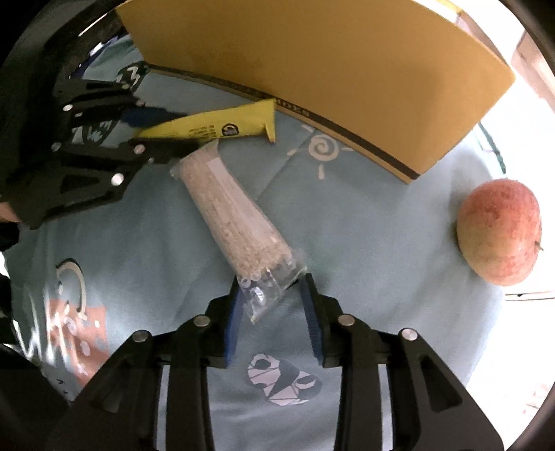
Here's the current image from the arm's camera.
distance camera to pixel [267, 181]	15.3 cm
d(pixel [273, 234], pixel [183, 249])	6.8 cm
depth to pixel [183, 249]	14.6 cm
